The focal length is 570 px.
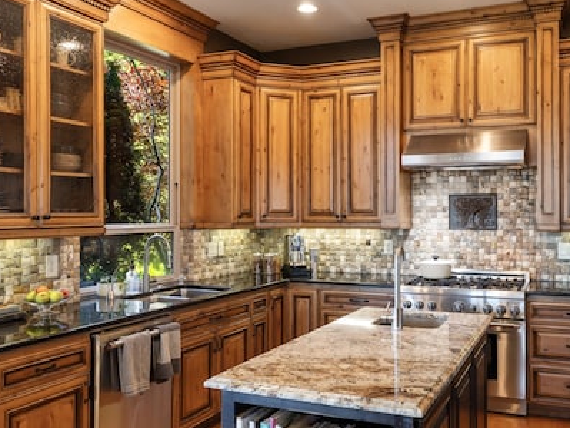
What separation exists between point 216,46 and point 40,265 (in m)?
2.49

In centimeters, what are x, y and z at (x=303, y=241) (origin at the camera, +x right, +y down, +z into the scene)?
(18, 26, 540)

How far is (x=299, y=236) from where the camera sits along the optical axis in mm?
5370

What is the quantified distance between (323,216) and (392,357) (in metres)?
2.92

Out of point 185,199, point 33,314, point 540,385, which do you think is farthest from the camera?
point 185,199

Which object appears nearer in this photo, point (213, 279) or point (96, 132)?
point (96, 132)

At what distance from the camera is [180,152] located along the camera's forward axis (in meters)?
4.73

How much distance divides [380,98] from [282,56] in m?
1.33

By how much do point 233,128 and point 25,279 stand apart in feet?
6.66

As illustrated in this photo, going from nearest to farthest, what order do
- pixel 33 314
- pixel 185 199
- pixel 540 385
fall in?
pixel 33 314
pixel 540 385
pixel 185 199

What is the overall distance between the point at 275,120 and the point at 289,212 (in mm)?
823

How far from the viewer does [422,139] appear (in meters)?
4.54

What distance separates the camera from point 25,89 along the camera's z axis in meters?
3.06

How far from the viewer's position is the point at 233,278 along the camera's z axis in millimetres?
4966

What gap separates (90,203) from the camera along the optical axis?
342cm

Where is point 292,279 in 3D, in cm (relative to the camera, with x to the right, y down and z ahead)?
(7, 57, 491)

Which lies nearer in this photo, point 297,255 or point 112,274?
point 112,274

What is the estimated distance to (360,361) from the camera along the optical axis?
2.10 m

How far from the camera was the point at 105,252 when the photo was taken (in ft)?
13.3

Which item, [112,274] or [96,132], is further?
[112,274]

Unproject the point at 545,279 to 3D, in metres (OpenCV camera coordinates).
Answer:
(2.12, 0.54, 4.43)

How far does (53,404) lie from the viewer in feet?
9.22

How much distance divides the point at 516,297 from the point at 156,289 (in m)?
2.62
